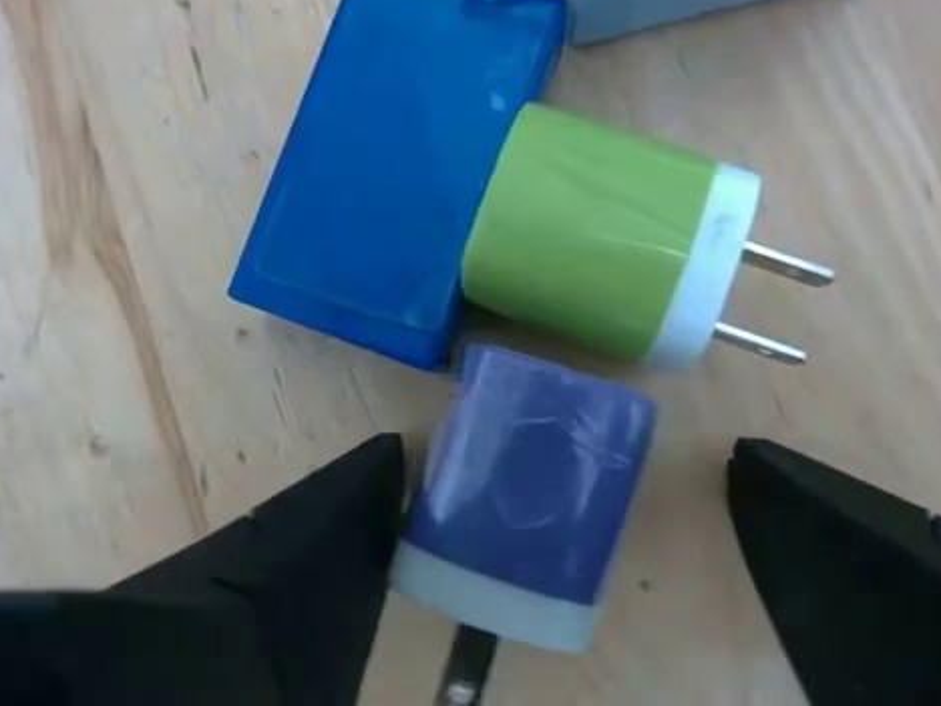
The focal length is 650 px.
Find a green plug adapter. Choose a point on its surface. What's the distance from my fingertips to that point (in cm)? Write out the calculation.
Where the fingertips would meet: at (561, 459), depth ≈ 10.9 cm
Green plug adapter: at (598, 236), depth ≈ 8.7 cm
Forward = object depth - fingertip depth = 8.7 - 10.9 = -2.2 cm
Right of the fingertips ≈ 0.3 cm
Down from the fingertips ≈ -3.3 cm
Distance = sqrt(forward^2 + right^2 + down^2) = sqrt((-2.2)^2 + 0.3^2 + (-3.3)^2) = 4.0 cm
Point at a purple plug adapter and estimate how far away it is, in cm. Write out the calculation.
Pixel: (527, 483)
Opposite edges: (480, 628), (561, 366)
Span in pixels = sqrt((561 - 480)^2 + (628 - 366)^2) = 274 px
Physical span ≈ 3.5 cm
Distance = focal length * physical span / span in pixels = 650 * 3.5 / 274 = 8.3 cm
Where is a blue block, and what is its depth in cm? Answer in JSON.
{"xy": [389, 173], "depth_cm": 9.5}
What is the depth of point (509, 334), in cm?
11.2
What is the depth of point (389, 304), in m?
0.094
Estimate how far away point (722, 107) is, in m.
0.115
